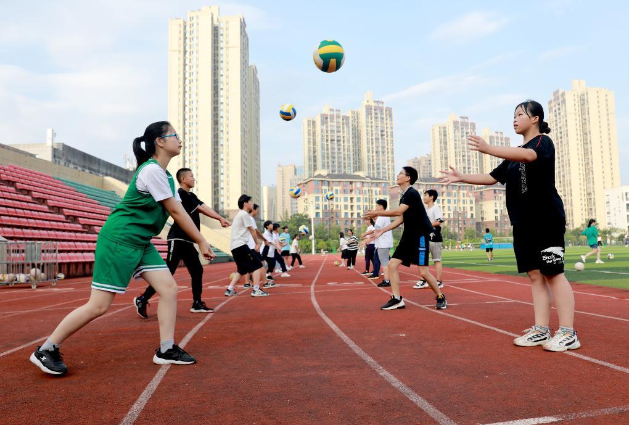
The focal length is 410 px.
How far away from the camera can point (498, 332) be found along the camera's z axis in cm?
439

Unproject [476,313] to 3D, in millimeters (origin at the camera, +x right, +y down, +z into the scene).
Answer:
(2213, 1383, 5648)

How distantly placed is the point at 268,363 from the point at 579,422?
217cm

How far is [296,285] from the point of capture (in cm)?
1048

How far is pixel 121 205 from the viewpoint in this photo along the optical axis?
3.40 meters

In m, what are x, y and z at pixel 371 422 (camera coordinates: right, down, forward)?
(0.31, 1.13, 2.22)

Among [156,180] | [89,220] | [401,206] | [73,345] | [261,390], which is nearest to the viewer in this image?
[261,390]

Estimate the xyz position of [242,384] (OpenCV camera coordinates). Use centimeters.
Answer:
(-51, 120, 289)

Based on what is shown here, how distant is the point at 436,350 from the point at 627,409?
1570mm

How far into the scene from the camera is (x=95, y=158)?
1417 inches

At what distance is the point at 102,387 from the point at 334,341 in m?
2.10

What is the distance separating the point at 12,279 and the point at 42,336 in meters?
9.09

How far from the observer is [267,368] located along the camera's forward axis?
3260mm

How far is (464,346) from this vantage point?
384 centimetres

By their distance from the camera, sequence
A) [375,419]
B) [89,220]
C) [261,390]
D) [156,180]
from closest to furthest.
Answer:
[375,419], [261,390], [156,180], [89,220]

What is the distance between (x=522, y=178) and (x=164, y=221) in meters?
3.24

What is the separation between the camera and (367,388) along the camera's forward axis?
9.05ft

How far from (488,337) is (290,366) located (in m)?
2.16

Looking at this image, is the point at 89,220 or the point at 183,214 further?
the point at 89,220

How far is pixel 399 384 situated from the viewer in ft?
9.28

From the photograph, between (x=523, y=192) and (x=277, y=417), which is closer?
(x=277, y=417)

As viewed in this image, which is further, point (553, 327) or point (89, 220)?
point (89, 220)

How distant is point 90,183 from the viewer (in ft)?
106
